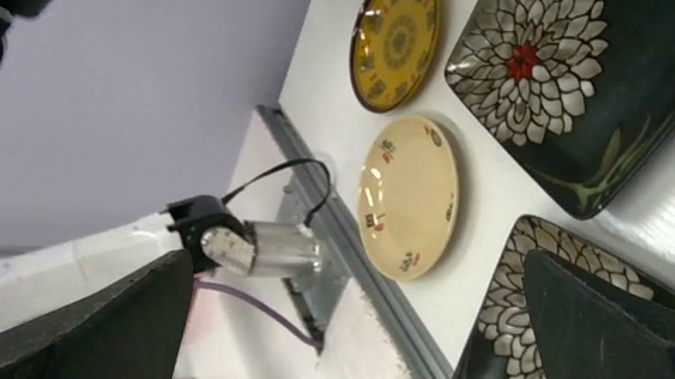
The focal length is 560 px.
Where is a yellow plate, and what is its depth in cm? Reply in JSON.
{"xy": [409, 172], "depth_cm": 51.8}
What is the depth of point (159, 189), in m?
0.880
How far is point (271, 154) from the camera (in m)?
0.791
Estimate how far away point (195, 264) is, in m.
0.567
